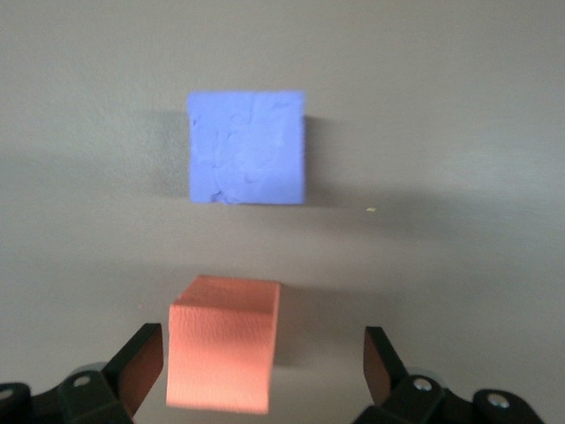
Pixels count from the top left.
Along the viewing direction, how far away is the purple-blue cube, in inches? (Use "missing" if it's out of view.)
About 7 inches
Does this frame include the orange block? Return a boolean.
True
Tell me how far into the scene the surface at 24,315 sits, measured from the camera. Use inches.
About 10 inches
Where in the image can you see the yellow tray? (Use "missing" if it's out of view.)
missing
What's the camera depth reading for the surface at 243,207, in inches?
About 10 inches
